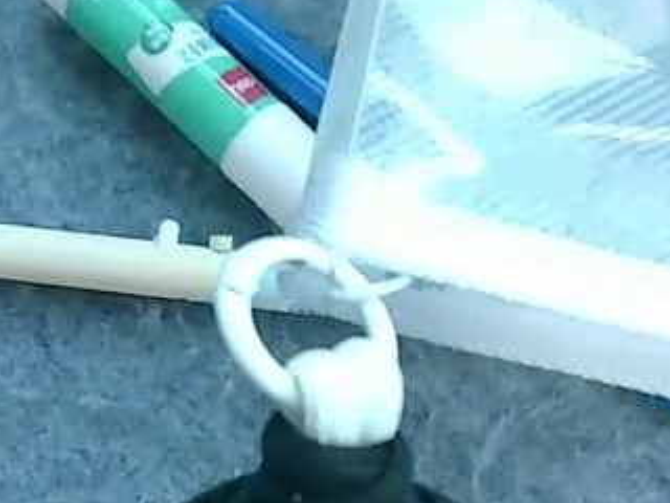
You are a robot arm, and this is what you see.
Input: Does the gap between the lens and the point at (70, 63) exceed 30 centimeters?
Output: No
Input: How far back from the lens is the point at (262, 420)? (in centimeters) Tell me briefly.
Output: In camera coordinates, the point at (262, 420) has a depth of 20 centimeters.
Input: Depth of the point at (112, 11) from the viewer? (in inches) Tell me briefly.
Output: The depth of the point at (112, 11) is 8 inches.
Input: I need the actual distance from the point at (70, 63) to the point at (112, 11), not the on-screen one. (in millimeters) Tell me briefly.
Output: As the crow flies, the point at (70, 63) to the point at (112, 11) is 22 millimeters.
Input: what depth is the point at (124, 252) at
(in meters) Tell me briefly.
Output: Relative to the camera, the point at (124, 252) sits at a depth of 0.20 meters.
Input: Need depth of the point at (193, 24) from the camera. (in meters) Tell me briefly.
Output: Measured from the camera, the point at (193, 24) is 0.21 meters away.
